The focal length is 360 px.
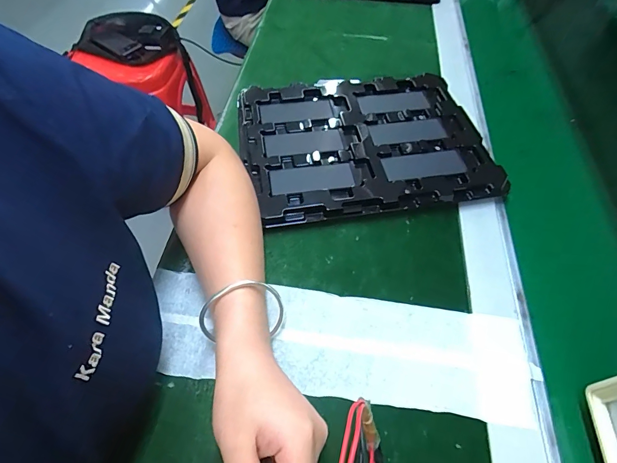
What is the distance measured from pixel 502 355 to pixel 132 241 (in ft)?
1.007

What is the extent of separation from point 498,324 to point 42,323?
0.335 metres

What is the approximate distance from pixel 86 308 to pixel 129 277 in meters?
0.038

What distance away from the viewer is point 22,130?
0.191m

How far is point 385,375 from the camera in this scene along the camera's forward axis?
298 mm

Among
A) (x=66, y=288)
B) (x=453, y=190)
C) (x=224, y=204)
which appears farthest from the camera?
(x=453, y=190)

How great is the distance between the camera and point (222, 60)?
3.759 feet

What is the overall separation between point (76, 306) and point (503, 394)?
0.311 meters

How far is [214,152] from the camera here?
1.114 feet

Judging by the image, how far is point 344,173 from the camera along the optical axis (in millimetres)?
403

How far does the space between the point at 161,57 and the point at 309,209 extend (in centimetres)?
101.9

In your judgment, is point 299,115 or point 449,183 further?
point 299,115

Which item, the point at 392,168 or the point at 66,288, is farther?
the point at 392,168

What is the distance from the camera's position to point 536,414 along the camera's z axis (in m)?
0.281

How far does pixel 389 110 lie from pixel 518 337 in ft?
0.996

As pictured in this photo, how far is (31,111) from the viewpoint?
19.4 centimetres

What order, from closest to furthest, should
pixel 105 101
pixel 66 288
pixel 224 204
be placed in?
pixel 66 288 → pixel 105 101 → pixel 224 204

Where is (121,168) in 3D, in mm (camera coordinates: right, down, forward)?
(-128, -43, 245)

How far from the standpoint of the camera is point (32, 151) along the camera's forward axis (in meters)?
0.194

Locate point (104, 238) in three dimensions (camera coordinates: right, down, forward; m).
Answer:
(-0.130, 0.004, 0.229)

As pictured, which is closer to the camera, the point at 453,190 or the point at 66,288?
the point at 66,288

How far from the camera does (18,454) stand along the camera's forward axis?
16.9 cm

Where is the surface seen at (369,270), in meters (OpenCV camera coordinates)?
(0.060, 0.038, 0.353)
